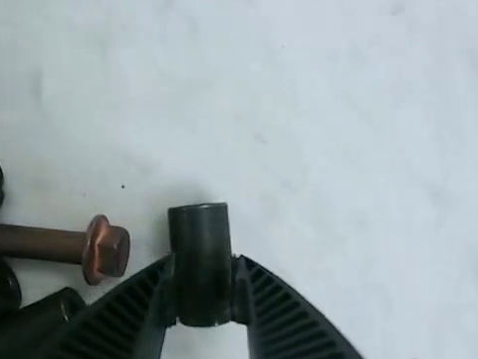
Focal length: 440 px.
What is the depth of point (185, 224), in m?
0.127
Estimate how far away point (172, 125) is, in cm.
14.1
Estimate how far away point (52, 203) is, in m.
0.140
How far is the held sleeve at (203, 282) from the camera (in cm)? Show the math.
Real span ≈ 3.4 cm
Edge pixels: (197, 205), (207, 326)
Span in the image = √((207 - 197)² + (326 - 205)²) = 121 px
Distance from the camera = focal length · real span / span in the image = 440 · 3.4 / 121 = 12.4 cm
